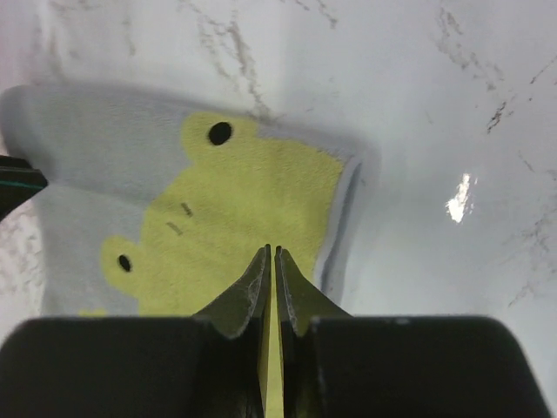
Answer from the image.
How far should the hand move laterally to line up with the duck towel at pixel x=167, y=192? 68 mm left
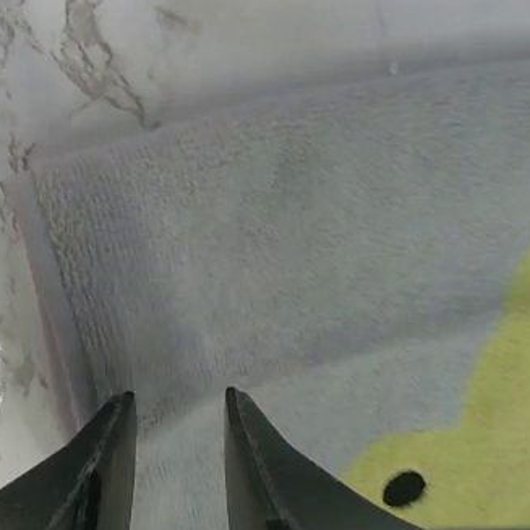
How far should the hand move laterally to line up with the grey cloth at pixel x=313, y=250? 36 mm right
